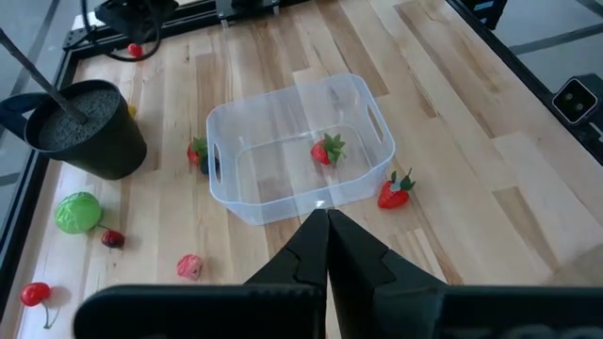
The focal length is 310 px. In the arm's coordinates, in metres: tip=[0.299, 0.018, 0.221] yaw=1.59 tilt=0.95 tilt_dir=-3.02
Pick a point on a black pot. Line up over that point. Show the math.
Black pot: at (109, 154)
Going straight down, the gripper lands at: (349, 321)
Error right in the picture ~ -0.284 m
Error up in the picture ~ 0.189 m
Picture right, in the arm's axes = (cos(yaw), sin(yaw)) = (cos(1.59), sin(1.59)) = (-0.019, 1.000)
Picture up, in the arm's axes = (-sin(yaw), cos(yaw)) = (-1.000, -0.019)
Move = error right * picture right + error up * picture up = -0.284 * (-0.019, 1.000) + 0.189 * (-1.000, -0.019) = (-0.184, -0.288) m
New position = tip + move = (0.299, 0.018) + (-0.184, -0.288) = (0.115, -0.270) m
Distance to move = sqrt((-0.184)**2 + (-0.288)**2) = 0.342 m
Lined up before the move (within 0.02 m)? 0.342 >= 0.02, so no
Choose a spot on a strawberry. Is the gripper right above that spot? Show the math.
Strawberry: at (394, 196)
Going straight down, the gripper lands at: (349, 321)
Error right in the picture ~ 0.060 m
Error up in the picture ~ 0.126 m
Picture right, in the arm's axes = (cos(yaw), sin(yaw)) = (cos(1.59), sin(1.59)) = (-0.019, 1.000)
Picture up, in the arm's axes = (-sin(yaw), cos(yaw)) = (-1.000, -0.019)
Move = error right * picture right + error up * picture up = 0.060 * (-0.019, 1.000) + 0.126 * (-1.000, -0.019) = (-0.127, 0.058) m
New position = tip + move = (0.299, 0.018) + (-0.127, 0.058) = (0.172, 0.076) m
Distance to move = sqrt((-0.127)**2 + 0.058**2) = 0.140 m
Lined up (within 0.02 m)? 0.140 >= 0.02, so no
